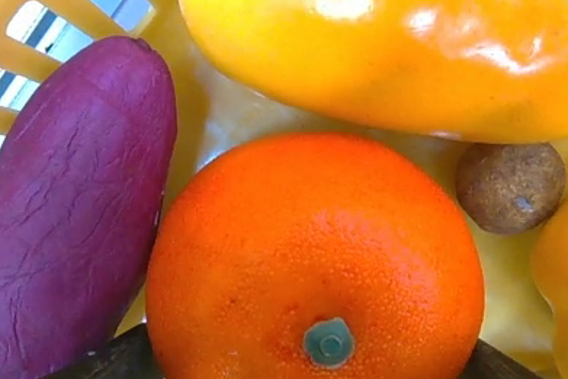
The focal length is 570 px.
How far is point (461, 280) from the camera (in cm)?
11.7
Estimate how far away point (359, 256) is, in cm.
10.8
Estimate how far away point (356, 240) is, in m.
0.108
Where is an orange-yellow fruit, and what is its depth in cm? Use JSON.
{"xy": [298, 233], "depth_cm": 10.8}
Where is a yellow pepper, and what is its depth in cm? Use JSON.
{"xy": [472, 29], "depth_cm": 10.2}
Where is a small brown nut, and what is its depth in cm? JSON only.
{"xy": [509, 185], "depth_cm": 13.7}
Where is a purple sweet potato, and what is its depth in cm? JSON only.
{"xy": [28, 279], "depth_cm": 11.5}
